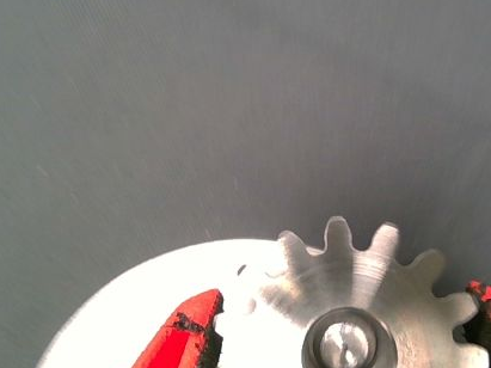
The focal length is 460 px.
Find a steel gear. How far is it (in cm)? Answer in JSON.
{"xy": [343, 354], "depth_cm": 7.8}
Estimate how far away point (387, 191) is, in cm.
14.0
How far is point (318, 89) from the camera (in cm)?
14.0
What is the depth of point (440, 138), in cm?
14.0
